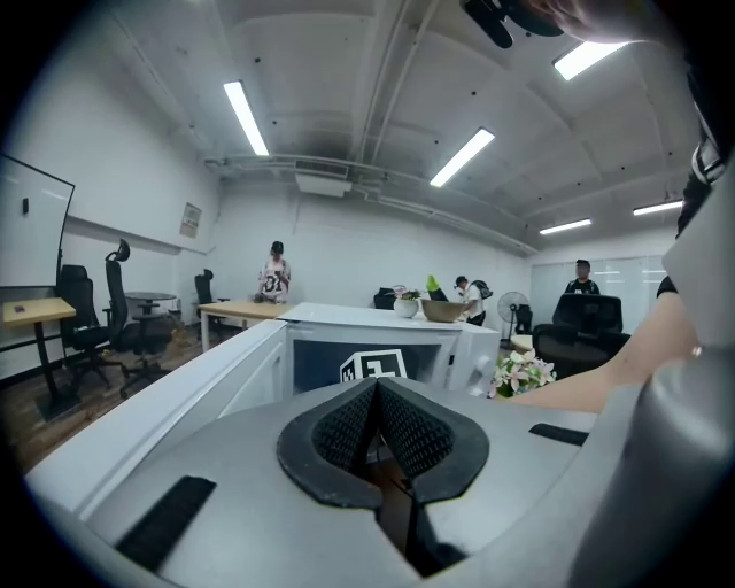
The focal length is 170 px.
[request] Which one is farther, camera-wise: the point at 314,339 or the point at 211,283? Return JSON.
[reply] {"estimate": "point at 211,283"}
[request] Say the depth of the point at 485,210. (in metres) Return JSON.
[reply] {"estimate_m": 4.12}
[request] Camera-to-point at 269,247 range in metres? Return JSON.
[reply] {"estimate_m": 3.19}
